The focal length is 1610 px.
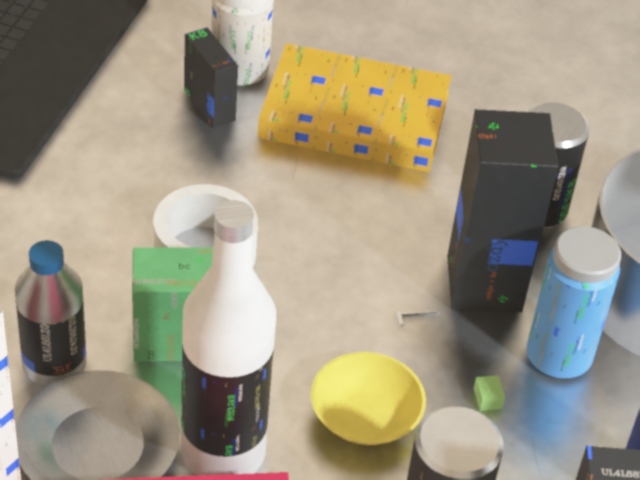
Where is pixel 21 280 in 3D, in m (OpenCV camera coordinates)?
(-0.262, 0.036, 1.414)

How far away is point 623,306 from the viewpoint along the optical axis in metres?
1.531

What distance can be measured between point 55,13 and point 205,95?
0.764 feet

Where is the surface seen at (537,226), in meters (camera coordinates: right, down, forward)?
(0.202, -0.013, 1.495)

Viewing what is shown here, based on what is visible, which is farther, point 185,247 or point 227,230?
point 185,247

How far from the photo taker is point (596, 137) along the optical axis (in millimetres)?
1770

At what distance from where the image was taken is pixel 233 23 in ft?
5.635

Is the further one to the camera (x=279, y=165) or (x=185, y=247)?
(x=279, y=165)

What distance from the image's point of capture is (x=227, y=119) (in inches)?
68.40

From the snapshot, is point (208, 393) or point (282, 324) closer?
point (208, 393)

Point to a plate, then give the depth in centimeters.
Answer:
(97,429), 144.5 centimeters

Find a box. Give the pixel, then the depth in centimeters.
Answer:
(210,77), 169.4 centimeters

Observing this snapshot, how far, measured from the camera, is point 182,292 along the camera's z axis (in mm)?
1441

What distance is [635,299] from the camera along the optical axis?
59.55 inches

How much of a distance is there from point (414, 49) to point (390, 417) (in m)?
0.536

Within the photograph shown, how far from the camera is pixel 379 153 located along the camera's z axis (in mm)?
1709

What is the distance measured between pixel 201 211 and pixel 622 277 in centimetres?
42.1

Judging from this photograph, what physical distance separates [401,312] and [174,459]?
27.8cm

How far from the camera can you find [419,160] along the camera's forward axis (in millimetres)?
1704
